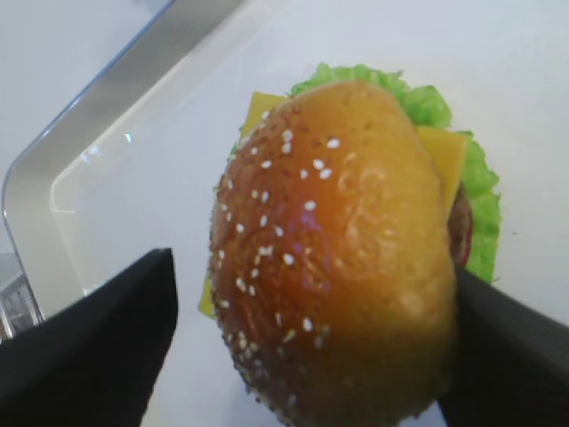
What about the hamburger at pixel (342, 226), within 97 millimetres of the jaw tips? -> Yes.
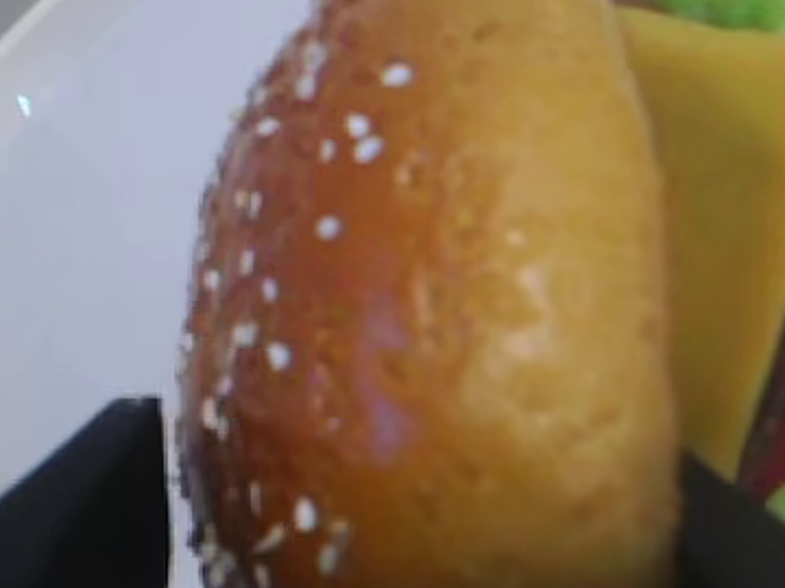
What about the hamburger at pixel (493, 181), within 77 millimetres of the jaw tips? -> Yes.
